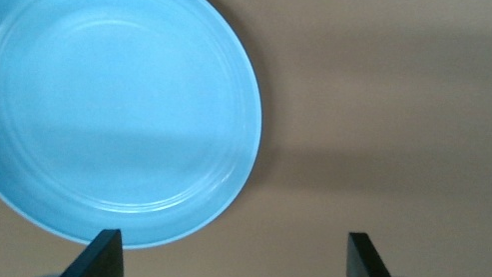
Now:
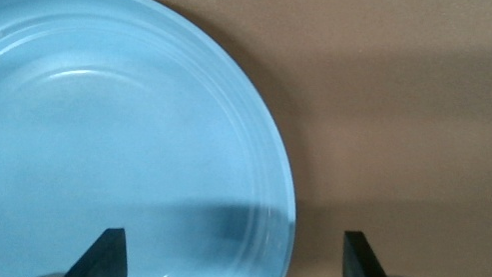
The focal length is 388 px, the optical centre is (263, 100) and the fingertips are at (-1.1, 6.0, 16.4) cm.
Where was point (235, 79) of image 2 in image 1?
[227, 37]
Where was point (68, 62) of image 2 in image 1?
[104, 14]
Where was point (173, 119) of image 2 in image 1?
[179, 61]
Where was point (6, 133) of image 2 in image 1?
[53, 62]
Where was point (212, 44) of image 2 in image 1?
[211, 9]
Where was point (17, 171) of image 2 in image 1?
[61, 90]
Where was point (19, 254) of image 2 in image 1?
[59, 150]
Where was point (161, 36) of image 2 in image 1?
[176, 1]
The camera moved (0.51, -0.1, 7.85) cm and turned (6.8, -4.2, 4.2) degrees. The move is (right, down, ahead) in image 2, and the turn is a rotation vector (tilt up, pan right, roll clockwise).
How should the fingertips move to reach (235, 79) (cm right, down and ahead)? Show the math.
In image 1: (227, 37)
Lens distortion: small
Corrected for the turn = (227, 37) rotated by (-6.8, 4.2, -4.2) degrees = (253, 85)
Parallax in x = 253 − 235 = 18 px
Pixels from centre = 253 − 263 = -10 px
Depth = (focal length × move right − pixels from centre × move ahead) ÷ parallax = (388 × 0.51 − (-10) × 7.85) ÷ 18 = (197.88 − (-78.5)) ÷ 18 = 276.38 ÷ 18 = 15.4 cm
Right of the camera = (x − centre x) × depth ÷ focal length = (235 − 263) × 15.4 ÷ 388 = -1.1 cm
Down from the camera = (y − centre y) × depth ÷ focal length = (79 − 100) × 15.4 ÷ 388 = -0.8 cm
Offset = (right, down, depth) − fingertips = (-1.1, -0.8, 15.4) − (-1.1, 6.0, 16.4) = (0.0, -6.8, -1.0) cm
Is that point where the fingertips would close? no
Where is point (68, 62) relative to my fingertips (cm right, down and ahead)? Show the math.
In image 1: (104, 14)
Lens distortion: small
Corrected for the turn = (104, 14) rotated by (-6.8, 4.2, -4.2) degrees = (135, 73)
Parallax in x = 135 − 68 = 67 px
Pixels from centre = 135 − 263 = -128 px
Depth = (focal length × move right − pixels from centre × move ahead) ÷ parallax = (388 × 0.51 − (-128) × 7.85) ÷ 67 = (197.88 − (-1004.8)) ÷ 67 = 1202.68 ÷ 67 = 18.0 cm
Right of the camera = (x − centre x) × depth ÷ focal length = (68 − 263) × 18.0 ÷ 388 = -9.0 cm
Down from the camera = (y − centre y) × depth ÷ focal length = (62 − 100) × 18.0 ÷ 388 = -1.8 cm
Offset = (right, down, depth) − fingertips = (-9.0, -1.8, 18.0) − (-1.1, 6.0, 16.4) = (-7.9, -7.8, 1.6) cm
Is that point where the fingertips would close? no
